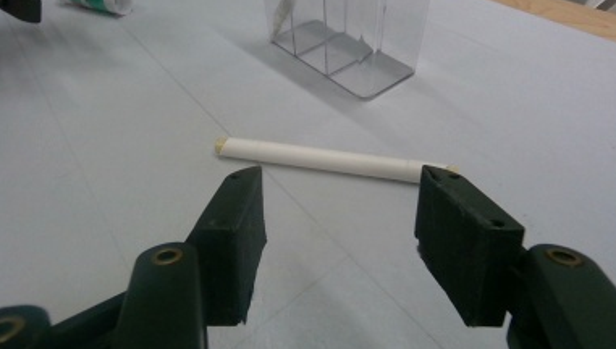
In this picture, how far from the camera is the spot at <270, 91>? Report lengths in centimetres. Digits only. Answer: 27.3
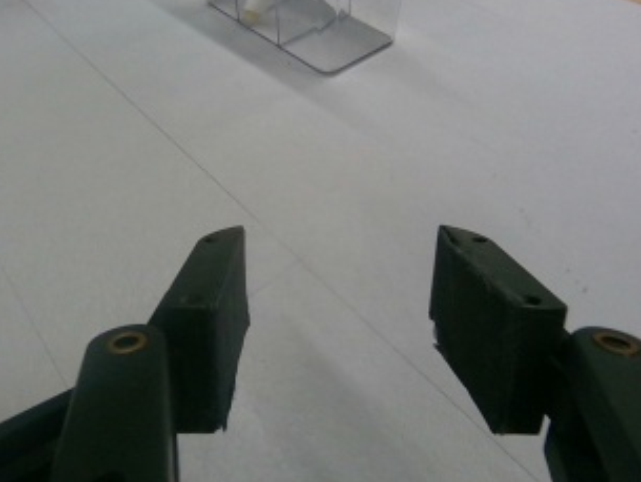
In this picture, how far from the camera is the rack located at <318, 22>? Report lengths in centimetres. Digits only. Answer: 26.5
